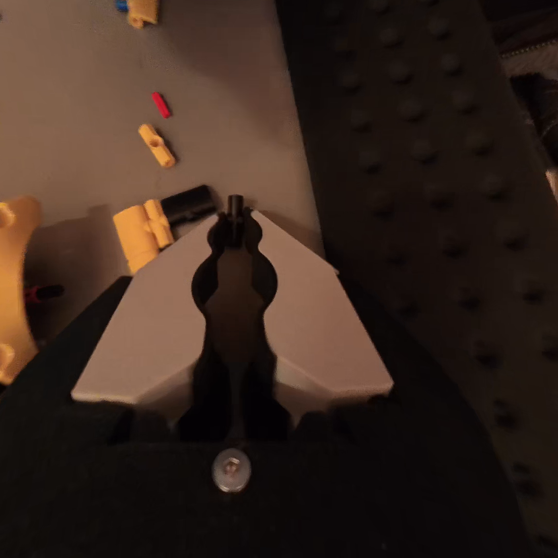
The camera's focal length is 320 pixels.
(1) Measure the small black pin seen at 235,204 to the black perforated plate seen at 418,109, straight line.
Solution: 9.9 cm
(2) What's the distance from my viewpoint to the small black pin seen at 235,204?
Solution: 14.5 cm
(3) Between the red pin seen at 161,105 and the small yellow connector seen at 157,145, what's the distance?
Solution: 2.3 cm
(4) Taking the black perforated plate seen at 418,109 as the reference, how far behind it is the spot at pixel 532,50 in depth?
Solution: 3.4 cm
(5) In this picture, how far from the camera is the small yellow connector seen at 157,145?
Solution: 15.6 cm
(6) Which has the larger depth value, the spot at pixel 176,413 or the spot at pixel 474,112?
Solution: the spot at pixel 474,112
